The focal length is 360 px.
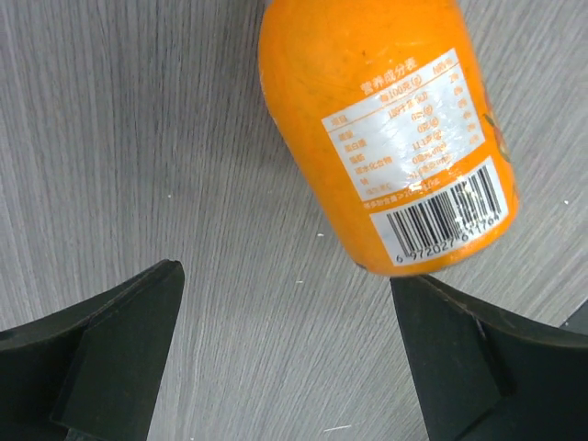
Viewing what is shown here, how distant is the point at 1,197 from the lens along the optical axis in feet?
0.577

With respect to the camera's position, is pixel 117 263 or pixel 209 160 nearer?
pixel 209 160

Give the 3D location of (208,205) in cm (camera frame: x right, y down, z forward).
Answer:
(-4.3, -0.8, 17.9)

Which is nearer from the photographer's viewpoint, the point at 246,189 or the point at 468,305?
the point at 468,305

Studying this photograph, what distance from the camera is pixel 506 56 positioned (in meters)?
0.142

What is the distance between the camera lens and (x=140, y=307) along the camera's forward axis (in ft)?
0.356

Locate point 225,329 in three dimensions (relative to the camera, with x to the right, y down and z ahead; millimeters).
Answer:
(-44, 68, 231)

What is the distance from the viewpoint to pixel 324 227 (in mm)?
187

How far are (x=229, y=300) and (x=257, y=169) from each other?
89mm

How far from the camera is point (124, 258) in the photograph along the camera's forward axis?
0.198 metres

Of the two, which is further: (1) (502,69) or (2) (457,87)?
(1) (502,69)

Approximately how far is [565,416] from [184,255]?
0.572ft

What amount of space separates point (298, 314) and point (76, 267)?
131 millimetres

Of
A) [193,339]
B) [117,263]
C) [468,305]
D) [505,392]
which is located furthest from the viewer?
[193,339]

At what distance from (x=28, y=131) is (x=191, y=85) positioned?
0.255ft

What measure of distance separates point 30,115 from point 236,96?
90 millimetres

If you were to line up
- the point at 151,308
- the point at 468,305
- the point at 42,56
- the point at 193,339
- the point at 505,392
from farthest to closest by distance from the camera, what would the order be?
the point at 193,339
the point at 42,56
the point at 151,308
the point at 468,305
the point at 505,392

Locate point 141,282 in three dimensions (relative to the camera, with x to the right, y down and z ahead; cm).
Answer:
(-5.0, 2.0, 11.7)

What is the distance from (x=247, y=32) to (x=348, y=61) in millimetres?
71

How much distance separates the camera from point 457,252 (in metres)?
0.102

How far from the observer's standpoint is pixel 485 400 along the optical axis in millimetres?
79

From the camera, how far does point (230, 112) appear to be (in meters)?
0.154

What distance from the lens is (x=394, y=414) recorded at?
29.1 centimetres
